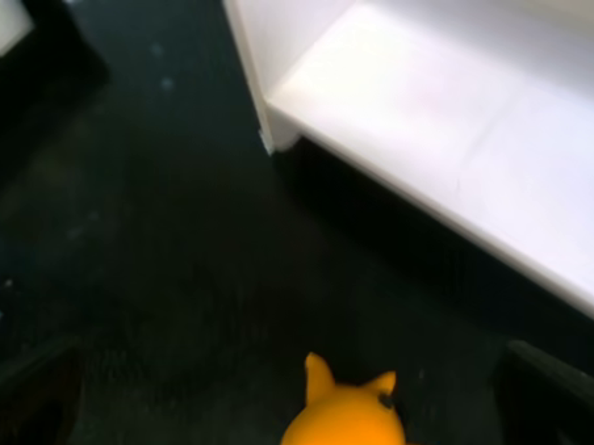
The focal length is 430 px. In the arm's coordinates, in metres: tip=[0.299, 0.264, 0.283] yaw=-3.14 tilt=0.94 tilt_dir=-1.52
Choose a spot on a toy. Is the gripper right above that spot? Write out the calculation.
Toy: pixel (343, 437)
Going straight down, the gripper lands at: (303, 439)
Gap right in the picture ≈ 0.026 m
Gap up in the picture ≈ -0.001 m
Picture right, in the arm's axes = (cos(yaw), sin(yaw)) = (cos(-3.14), sin(-3.14)) = (-1.000, -0.002)
Picture up, in the arm's axes = (-sin(yaw), cos(yaw)) = (0.002, -1.000)
Move = gap right × picture right + gap up × picture up = 0.026 × (-1.000, -0.002) + (-0.001) × (0.002, -1.000) = (-0.026, 0.001) m
Goal = tip + move = (0.299, 0.264) + (-0.026, 0.001) = (0.273, 0.265) m
Length of the move = √((-0.026)² + 0.001²) = 0.026 m
Lined up (within 0.02 m)? 0.026 ≥ 0.02, so no
